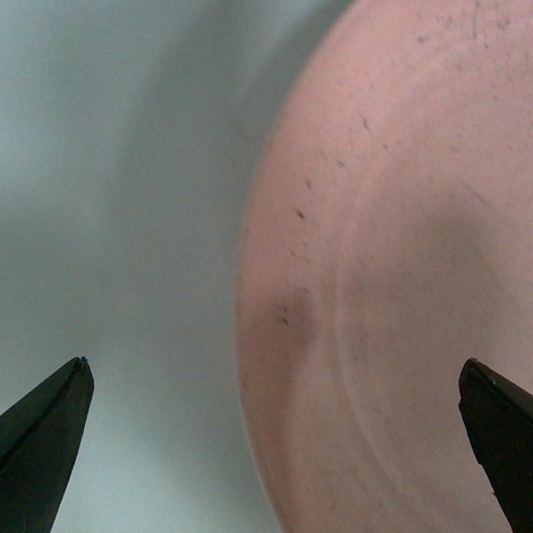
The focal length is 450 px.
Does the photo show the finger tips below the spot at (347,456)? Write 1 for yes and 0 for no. 0
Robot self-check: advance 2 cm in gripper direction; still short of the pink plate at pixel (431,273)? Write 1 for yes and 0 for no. 1
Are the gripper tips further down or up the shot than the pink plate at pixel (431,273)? down
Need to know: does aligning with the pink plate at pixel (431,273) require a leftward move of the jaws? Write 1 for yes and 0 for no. 0
